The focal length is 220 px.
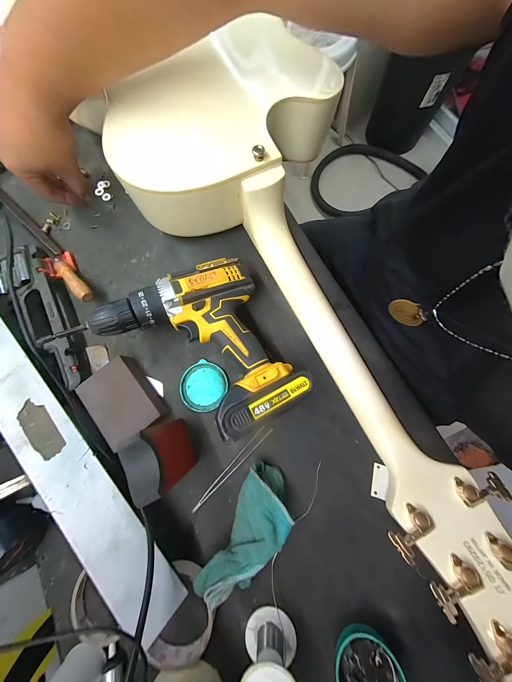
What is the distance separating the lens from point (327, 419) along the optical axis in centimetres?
28.7

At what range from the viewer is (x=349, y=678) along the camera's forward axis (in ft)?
0.701

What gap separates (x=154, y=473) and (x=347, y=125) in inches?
66.38

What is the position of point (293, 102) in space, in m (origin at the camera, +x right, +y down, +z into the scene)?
(0.047, -0.299, 0.277)

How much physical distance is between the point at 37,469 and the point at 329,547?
0.323m

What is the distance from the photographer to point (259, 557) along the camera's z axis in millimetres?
216

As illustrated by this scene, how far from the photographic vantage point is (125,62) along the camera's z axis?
240mm

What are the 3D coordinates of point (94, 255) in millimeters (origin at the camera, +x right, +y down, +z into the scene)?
(-259, -137, 355)

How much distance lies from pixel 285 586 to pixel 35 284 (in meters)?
0.504

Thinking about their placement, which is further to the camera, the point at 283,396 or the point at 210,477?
the point at 210,477

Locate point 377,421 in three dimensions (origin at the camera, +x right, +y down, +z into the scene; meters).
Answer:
(0.142, 0.094, 0.258)

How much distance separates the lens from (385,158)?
120.6 cm

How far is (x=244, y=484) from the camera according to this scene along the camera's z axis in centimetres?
25.0

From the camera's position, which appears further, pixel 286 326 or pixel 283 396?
pixel 286 326

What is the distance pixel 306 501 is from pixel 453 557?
0.456 ft

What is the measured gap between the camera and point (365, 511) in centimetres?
26.5

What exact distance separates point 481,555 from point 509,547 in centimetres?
2.5

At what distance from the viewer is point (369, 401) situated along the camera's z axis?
10.55 inches

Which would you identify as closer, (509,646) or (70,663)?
(509,646)

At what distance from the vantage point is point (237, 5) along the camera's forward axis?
0.648ft

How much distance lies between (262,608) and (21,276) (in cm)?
52.7
